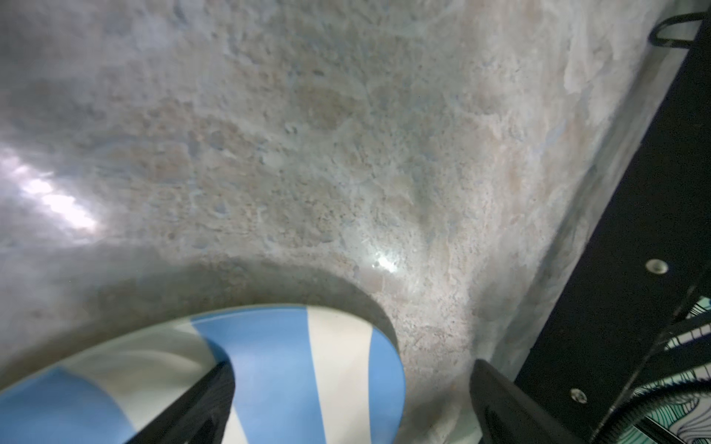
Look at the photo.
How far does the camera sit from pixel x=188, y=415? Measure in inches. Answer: 2.7 inches
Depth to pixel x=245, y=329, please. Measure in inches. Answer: 3.3 inches
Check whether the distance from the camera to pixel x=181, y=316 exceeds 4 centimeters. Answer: Yes
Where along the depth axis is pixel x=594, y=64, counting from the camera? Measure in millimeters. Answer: 125 millimeters
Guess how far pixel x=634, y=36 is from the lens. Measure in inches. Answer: 5.2 inches
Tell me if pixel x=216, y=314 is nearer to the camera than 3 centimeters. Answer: No
